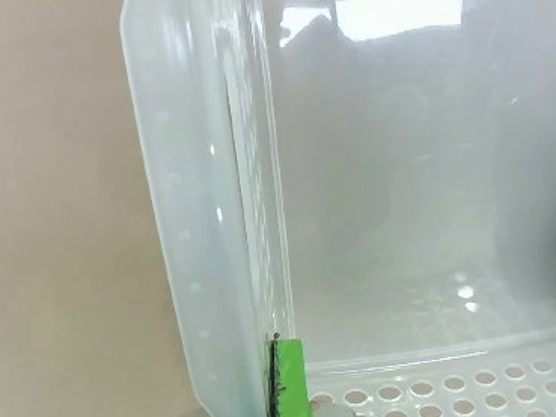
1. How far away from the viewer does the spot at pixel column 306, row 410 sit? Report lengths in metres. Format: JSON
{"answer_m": 0.114}
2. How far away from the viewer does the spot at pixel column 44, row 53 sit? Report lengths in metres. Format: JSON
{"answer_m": 0.171}
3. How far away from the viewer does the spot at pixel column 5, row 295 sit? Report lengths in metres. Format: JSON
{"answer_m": 0.210}
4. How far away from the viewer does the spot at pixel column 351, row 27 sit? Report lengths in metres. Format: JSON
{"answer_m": 0.163}
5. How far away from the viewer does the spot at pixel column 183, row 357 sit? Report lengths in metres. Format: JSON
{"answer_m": 0.217}
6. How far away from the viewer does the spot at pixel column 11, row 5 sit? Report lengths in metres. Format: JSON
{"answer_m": 0.164}
